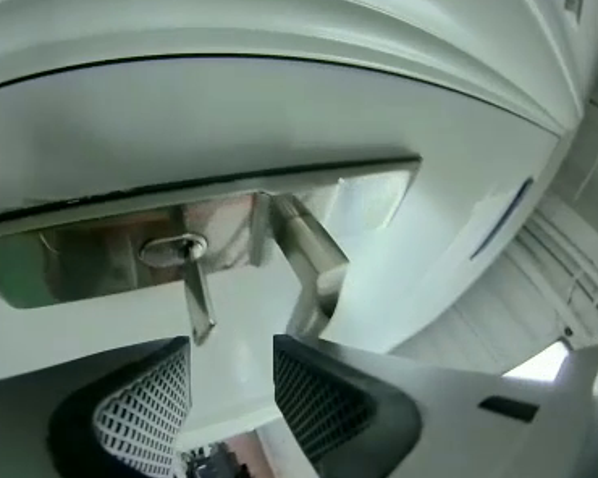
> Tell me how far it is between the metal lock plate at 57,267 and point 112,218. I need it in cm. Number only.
4.8
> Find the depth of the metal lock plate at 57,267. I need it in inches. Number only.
3.5
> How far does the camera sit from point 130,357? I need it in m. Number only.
0.073
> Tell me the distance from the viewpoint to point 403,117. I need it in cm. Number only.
16.0
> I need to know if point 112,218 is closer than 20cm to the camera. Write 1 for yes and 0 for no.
1
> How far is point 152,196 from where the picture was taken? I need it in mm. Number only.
99
